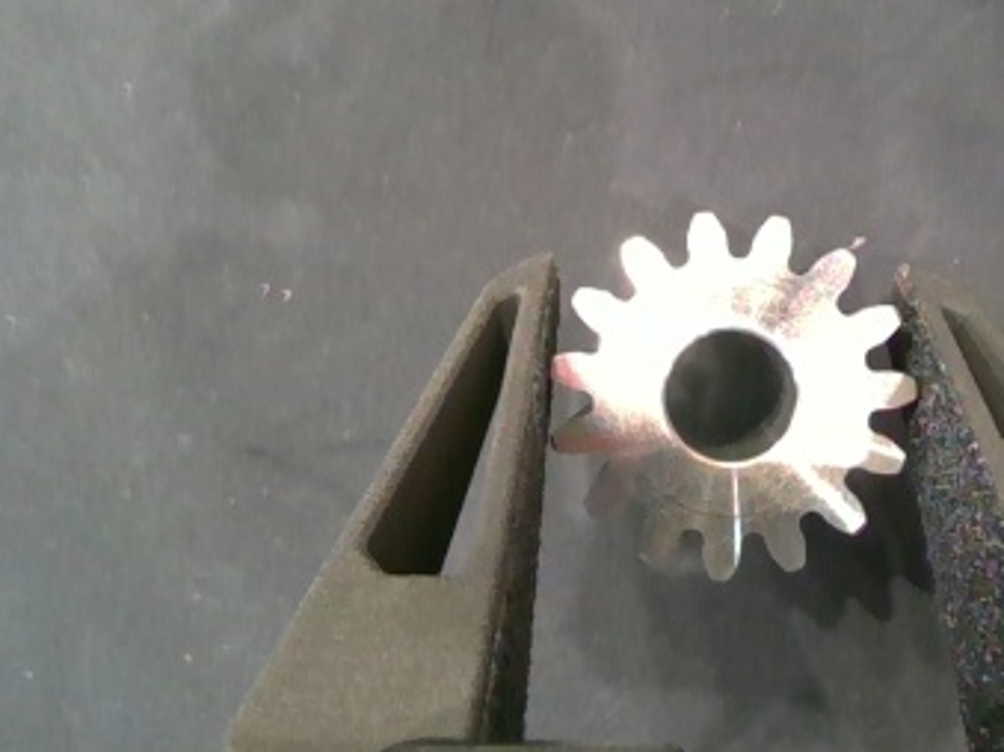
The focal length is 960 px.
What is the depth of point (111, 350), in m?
0.155
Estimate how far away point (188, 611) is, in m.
0.151
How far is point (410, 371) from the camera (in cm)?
15.1
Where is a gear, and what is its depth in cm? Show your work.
Position in the image: (679, 421)
Edges: (734, 256), (734, 572)
Apparent size = 572 − 256 = 316 px
Real size ≈ 3.8 cm
Distance from the camera = focal length × real size ÷ apparent size = 960 × 3.8 ÷ 316 = 11.5 cm
